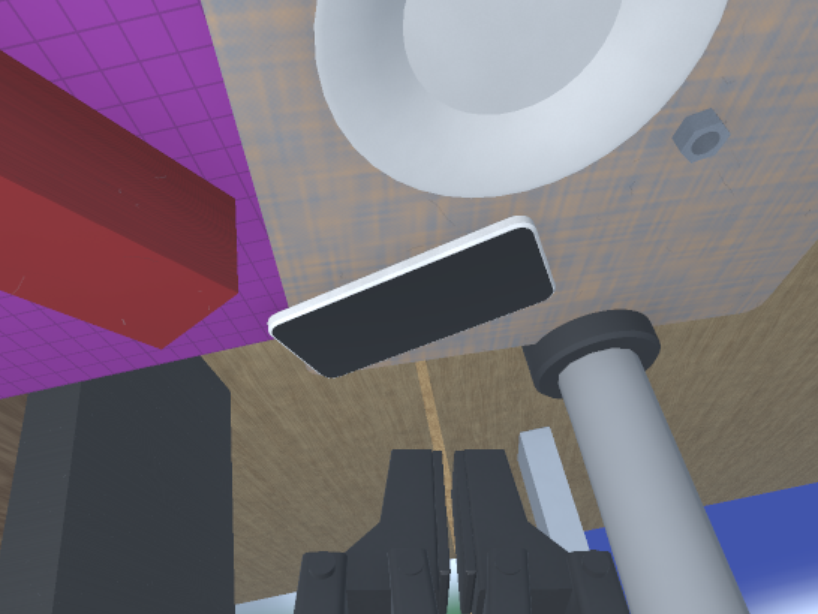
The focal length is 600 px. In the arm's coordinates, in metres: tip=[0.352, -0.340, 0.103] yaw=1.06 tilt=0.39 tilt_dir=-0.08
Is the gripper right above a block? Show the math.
Block: at (68, 201)
Where the gripper would land: (359, 70)
Offset right in the picture ≈ -0.098 m
Offset up in the picture ≈ -0.014 m
Picture right, in the arm's axes = (cos(yaw), sin(yaw)) = (cos(1.06), sin(1.06)) = (0.489, 0.872)
Picture up, in the arm's axes = (-sin(yaw), cos(yaw)) = (-0.872, 0.489)
Move = offset right * picture right + offset up * picture up = -0.098 * (0.489, 0.872) + (-0.014) * (-0.872, 0.489) = (-0.036, -0.092) m
New position = tip + move = (0.352, -0.340) + (-0.036, -0.092) = (0.316, -0.432) m
Length of the move = sqrt((-0.036)^2 + (-0.092)^2) = 0.099 m
Lined up (within 0.02 m)? 0.099 >= 0.02, so no
